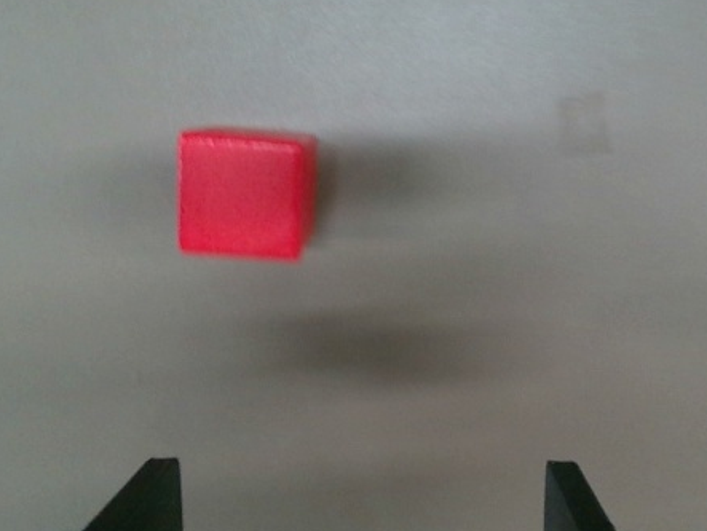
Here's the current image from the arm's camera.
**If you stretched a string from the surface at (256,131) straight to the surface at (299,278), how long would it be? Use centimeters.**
Around 7 centimeters, point to point.

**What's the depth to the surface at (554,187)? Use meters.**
Maybe 0.29 meters.

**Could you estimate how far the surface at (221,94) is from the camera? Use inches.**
Its depth is about 11 inches.

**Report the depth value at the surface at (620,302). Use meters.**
Approximately 0.31 meters.

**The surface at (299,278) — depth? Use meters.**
Depth: 0.31 meters.

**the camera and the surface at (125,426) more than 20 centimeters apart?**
yes

